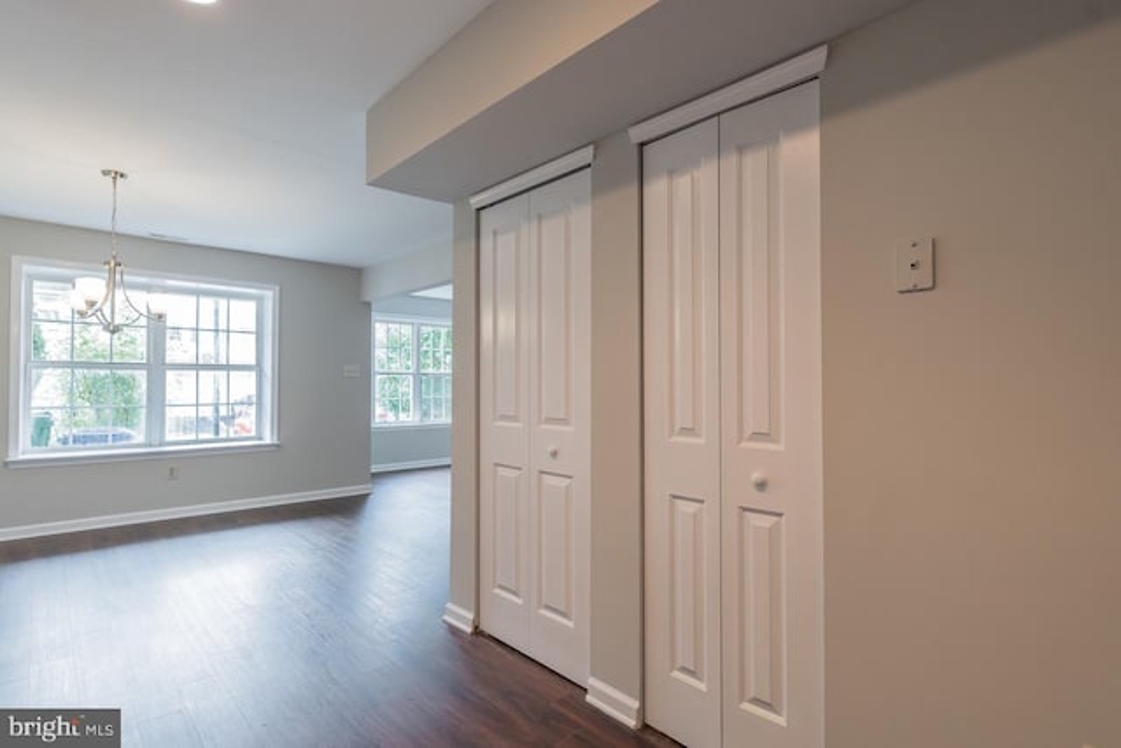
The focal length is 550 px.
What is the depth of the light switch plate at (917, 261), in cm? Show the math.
Edges: (915, 238), (915, 292)
Real size: about 13.7 cm
Apparent size = 292 - 238 = 54 px
Distance from the camera = focal length * real size / apparent size = 550 * 13.7 / 54 = 139.5 cm
